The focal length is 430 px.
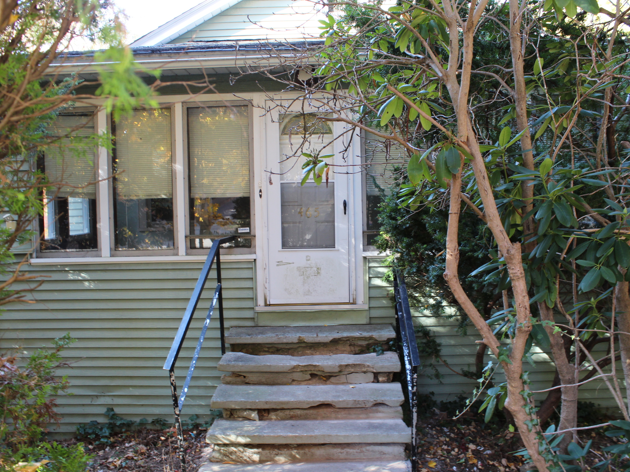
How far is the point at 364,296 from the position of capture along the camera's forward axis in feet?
13.3

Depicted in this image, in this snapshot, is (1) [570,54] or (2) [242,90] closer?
(1) [570,54]

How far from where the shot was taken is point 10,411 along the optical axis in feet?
6.06

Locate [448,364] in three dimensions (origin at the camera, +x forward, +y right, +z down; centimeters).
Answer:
(402, 127, 122)

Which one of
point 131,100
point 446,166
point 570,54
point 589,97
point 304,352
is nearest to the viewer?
point 131,100

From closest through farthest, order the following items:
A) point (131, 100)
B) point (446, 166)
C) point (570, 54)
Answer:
point (131, 100) < point (446, 166) < point (570, 54)

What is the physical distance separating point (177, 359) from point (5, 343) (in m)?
1.70

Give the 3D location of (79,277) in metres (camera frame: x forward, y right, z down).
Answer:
(4.23, -2.31, 0.41)

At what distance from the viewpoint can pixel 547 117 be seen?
2494 mm

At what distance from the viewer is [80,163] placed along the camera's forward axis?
4271 millimetres

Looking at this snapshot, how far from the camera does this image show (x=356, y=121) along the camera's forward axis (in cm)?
270

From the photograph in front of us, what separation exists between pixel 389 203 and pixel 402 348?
1260 mm

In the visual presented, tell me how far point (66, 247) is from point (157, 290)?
105 cm

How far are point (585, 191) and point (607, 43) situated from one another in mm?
1125

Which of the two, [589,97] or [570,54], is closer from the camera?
[589,97]

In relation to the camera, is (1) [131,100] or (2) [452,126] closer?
(1) [131,100]

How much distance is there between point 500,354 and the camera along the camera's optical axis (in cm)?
198

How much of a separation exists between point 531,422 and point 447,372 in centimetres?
209

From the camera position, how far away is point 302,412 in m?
3.18

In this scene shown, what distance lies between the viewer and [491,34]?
322cm

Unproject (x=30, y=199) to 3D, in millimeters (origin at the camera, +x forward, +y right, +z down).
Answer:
(1569, -1029, -131)

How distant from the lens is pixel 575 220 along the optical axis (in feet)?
6.95

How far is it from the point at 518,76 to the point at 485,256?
1.33m
